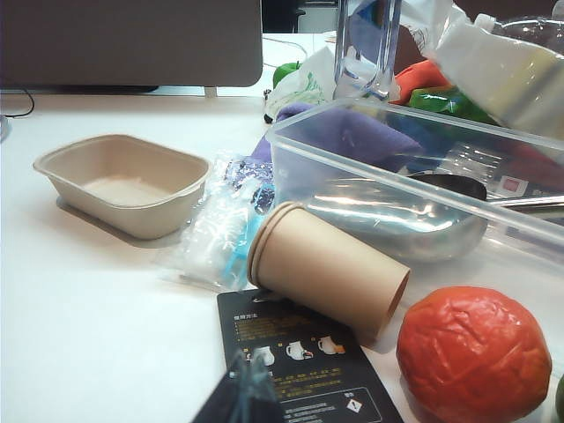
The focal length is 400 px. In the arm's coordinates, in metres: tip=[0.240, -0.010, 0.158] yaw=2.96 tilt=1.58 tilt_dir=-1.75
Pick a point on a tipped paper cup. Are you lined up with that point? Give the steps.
Tipped paper cup: pixel (330, 268)
Where the gripper would land if it went straight down: below the image
Offset right in the image ≈ 0.035 m
Offset up in the image ≈ 0.146 m
Image right, in the arm's axes = (cos(yaw), sin(yaw)) = (cos(2.96), sin(2.96)) = (-0.984, 0.181)
Image up, in the arm's axes = (-sin(yaw), cos(yaw)) = (-0.181, -0.984)
Move = offset right × image right + offset up × image up = 0.035 × (-0.984, 0.181) + 0.146 × (-0.181, -0.984) = (-0.061, -0.137) m
New position = tip + move = (0.240, -0.010) + (-0.061, -0.137) = (0.179, -0.147) m
Distance to move = √((-0.061)² + (-0.137)²) = 0.150 m
Lined up (within 0.02 m)? 0.150 ≥ 0.02, so no
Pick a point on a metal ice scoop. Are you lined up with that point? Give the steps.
Metal ice scoop: pixel (397, 216)
Where the gripper would land if it went straight down: below the image
Offset right in the image ≈ 0.085 m
Offset up in the image ≈ 0.184 m
Image right, in the arm's axes = (cos(yaw), sin(yaw)) = (cos(2.96), sin(2.96)) = (-0.984, 0.181)
Image up, in the arm's axes = (-sin(yaw), cos(yaw)) = (-0.181, -0.984)
Move = offset right × image right + offset up × image up = 0.085 × (-0.984, 0.181) + 0.184 × (-0.181, -0.984) = (-0.117, -0.166) m
New position = tip + move = (0.240, -0.010) + (-0.117, -0.166) = (0.123, -0.176) m
Distance to move = √((-0.117)² + (-0.166)²) = 0.203 m
Lined up (within 0.02 m)? 0.203 ≥ 0.02, so no
